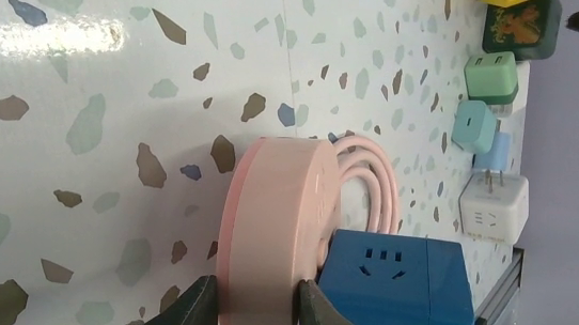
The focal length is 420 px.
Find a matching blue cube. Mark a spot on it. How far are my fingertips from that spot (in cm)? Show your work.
Where the fingertips would meet: at (257, 286), depth ≈ 14.8 cm
Matching blue cube: at (476, 122), depth ≈ 39.9 cm
Forward = object depth - fingertip depth = 39.9 - 14.8 = 25.1 cm
Right of the fingertips ≈ 19.8 cm
Down from the fingertips ≈ -11.6 cm
Total distance = √(forward² + right² + down²) = √(25.1² + 19.8² + (-11.6)²) = 34.0 cm
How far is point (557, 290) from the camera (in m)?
0.70
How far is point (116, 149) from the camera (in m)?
0.17
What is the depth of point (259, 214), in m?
0.14
